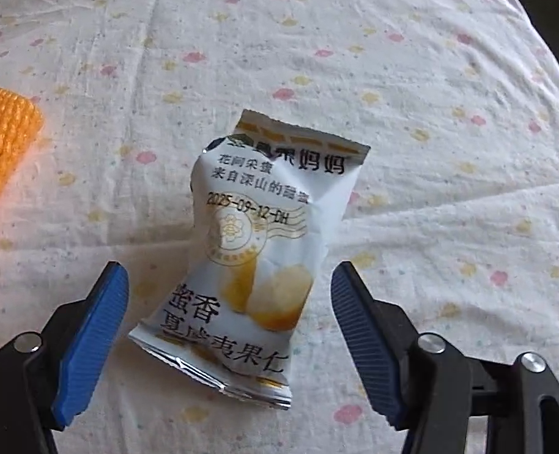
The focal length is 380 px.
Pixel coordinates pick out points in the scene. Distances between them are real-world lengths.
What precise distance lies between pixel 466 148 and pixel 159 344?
0.158 meters

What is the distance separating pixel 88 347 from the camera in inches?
3.10

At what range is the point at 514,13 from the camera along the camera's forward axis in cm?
20.9

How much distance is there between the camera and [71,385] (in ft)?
0.218

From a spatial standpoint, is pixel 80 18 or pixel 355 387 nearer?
pixel 355 387

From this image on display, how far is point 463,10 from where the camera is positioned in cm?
20.6

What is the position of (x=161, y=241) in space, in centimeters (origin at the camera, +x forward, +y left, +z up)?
(14.4, 4.7, -0.7)

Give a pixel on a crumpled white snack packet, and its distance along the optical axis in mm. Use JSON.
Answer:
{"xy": [263, 253], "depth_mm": 112}

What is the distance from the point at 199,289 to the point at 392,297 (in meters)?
0.073

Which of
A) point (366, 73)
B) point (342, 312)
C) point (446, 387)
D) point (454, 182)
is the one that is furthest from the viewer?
point (366, 73)

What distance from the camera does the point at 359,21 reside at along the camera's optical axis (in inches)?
7.67

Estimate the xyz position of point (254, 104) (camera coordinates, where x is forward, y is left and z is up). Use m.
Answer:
(0.170, 0.011, 0.058)

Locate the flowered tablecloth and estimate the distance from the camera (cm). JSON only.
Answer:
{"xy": [294, 51], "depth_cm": 18.4}

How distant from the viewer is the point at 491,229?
149 mm

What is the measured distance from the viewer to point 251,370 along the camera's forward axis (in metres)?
0.115

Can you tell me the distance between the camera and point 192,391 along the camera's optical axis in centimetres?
12.4

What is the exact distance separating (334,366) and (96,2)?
10.26 inches

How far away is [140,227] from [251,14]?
0.464 ft

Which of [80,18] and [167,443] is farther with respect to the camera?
[80,18]
